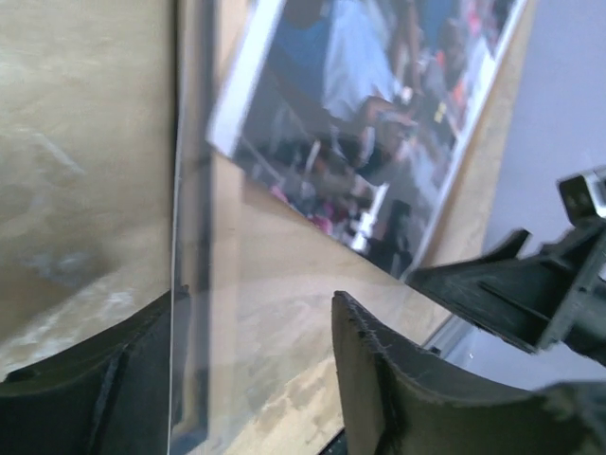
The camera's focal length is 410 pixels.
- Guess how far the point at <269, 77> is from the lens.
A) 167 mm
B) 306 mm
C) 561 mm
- A)
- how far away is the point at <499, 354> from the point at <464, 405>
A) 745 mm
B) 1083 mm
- A)
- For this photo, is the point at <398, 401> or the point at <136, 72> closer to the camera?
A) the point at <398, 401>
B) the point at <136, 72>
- A)
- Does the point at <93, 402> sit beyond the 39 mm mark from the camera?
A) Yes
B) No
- A)
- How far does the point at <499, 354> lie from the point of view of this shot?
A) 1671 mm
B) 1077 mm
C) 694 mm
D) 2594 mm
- C)
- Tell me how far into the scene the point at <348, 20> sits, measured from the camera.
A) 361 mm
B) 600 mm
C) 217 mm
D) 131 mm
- C)
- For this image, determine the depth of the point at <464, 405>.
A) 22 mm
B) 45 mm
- B)
